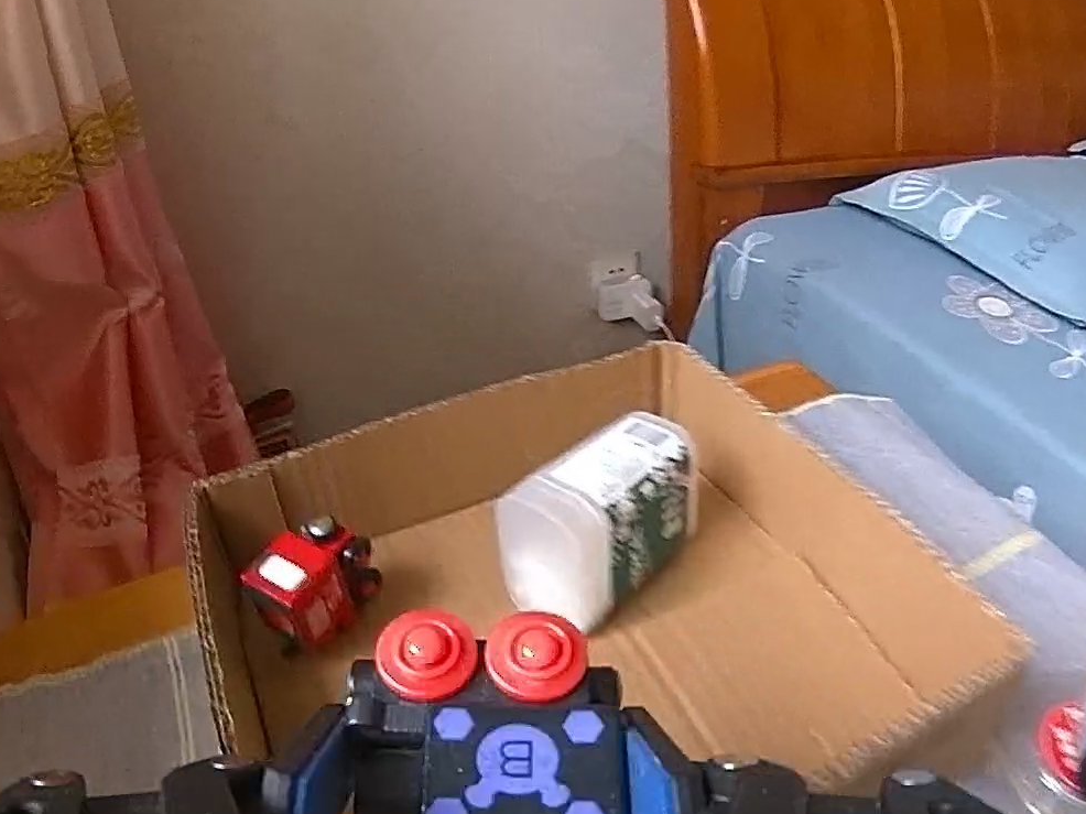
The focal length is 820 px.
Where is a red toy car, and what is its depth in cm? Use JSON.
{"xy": [310, 584], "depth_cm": 30.9}
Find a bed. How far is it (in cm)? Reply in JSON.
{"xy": [882, 319], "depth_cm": 79.4}
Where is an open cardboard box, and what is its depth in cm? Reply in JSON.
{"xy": [882, 628], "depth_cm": 30.3}
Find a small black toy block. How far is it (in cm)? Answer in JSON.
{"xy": [519, 799], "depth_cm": 12.8}
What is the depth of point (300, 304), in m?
1.07
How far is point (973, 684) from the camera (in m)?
0.22
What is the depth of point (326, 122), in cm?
94.1
